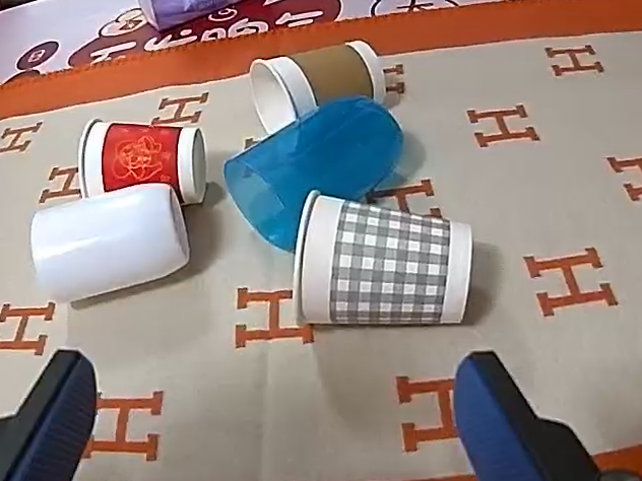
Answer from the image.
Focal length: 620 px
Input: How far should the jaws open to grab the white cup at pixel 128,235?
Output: I'd estimate 6 centimeters.
